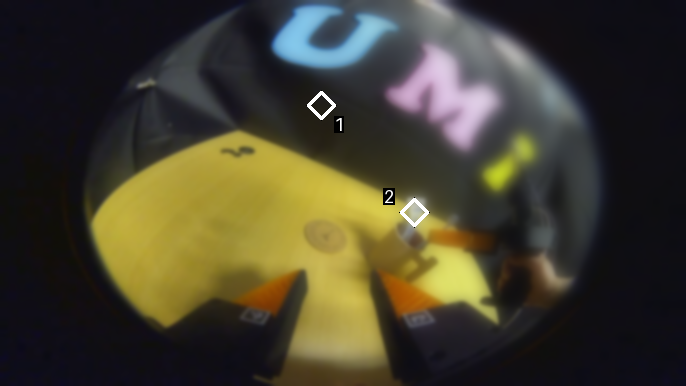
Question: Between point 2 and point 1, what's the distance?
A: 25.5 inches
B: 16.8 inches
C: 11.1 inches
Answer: B

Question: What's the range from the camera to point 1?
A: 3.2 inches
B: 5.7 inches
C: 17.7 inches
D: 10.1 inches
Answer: C

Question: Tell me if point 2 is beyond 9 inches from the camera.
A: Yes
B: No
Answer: A

